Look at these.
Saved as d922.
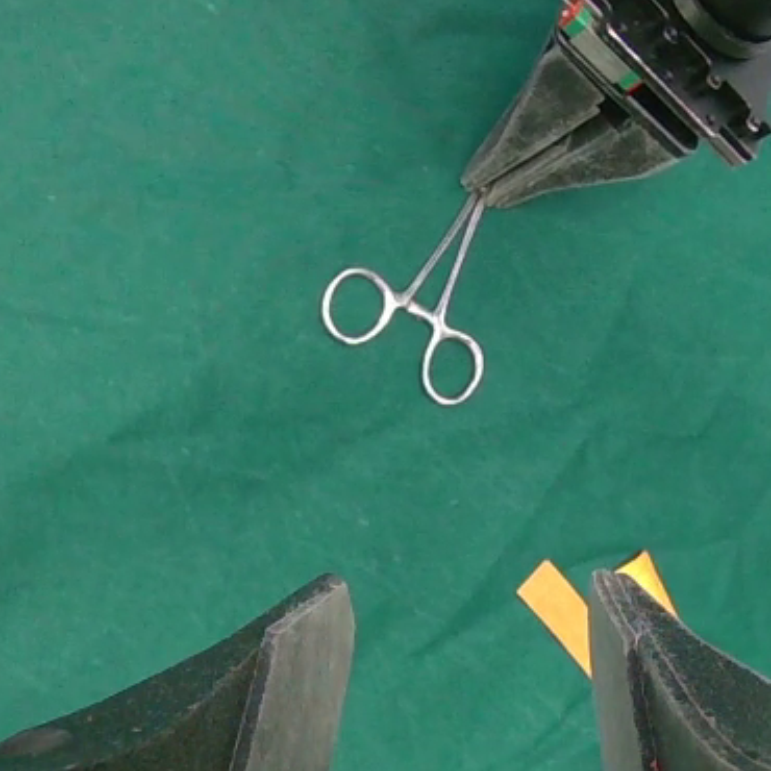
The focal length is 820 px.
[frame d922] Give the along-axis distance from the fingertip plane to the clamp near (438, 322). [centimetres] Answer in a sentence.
In the gripper's forward direction, the gap from the tips to the clamp near (438, 322) measures 16.6 cm.
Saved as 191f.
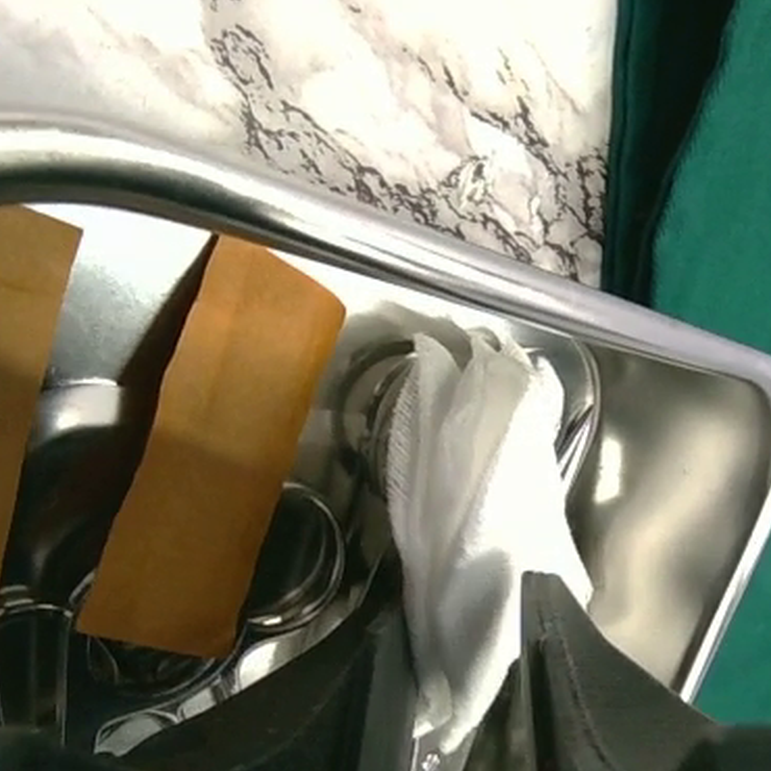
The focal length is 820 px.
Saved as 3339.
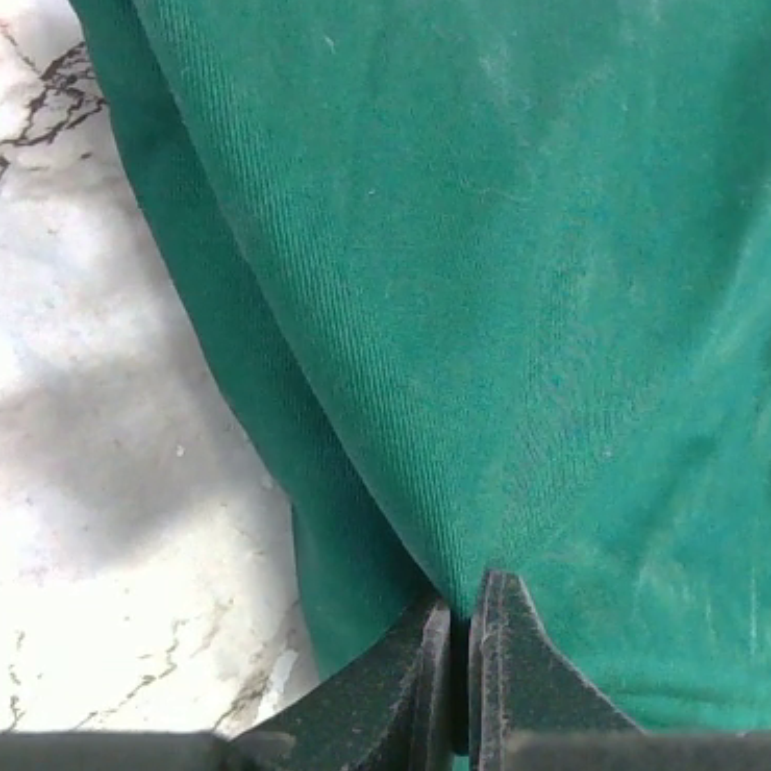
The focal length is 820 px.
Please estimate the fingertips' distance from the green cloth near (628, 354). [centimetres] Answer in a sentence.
The straight-line distance between the gripper tips and the green cloth near (628, 354) is 7.9 cm.
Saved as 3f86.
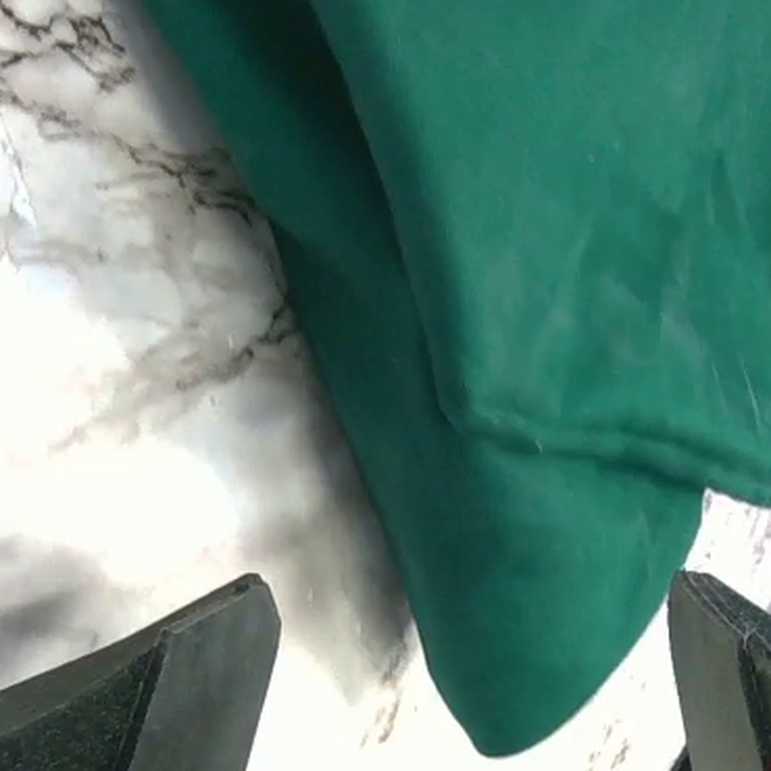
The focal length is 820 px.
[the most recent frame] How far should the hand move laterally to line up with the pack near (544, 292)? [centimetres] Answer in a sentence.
The sideways correction needed to align the end effector with the pack near (544, 292) is 1.4 cm to the right.
